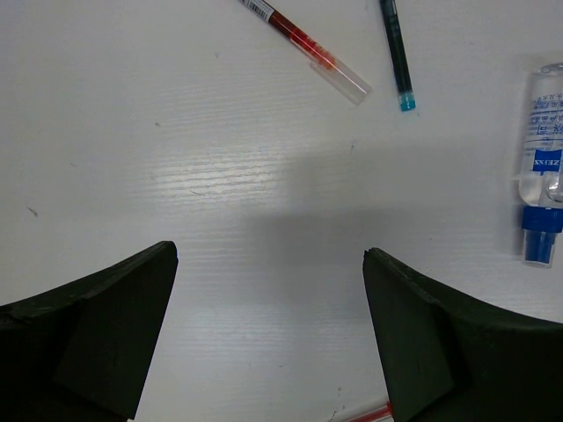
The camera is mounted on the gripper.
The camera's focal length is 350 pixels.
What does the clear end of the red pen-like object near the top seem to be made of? It seems to be made of transparent plastic.
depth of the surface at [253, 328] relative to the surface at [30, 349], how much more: 7.7 inches.
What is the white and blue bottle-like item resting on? It is resting on a pale, smooth tabletop.
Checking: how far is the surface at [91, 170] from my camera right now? 9.9 inches.
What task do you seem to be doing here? You seem to be picking up or sorting stationery items, though your gripper isn't holding anything yet.
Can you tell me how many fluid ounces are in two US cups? 16 fluid ounces
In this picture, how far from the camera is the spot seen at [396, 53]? 9.1 inches.
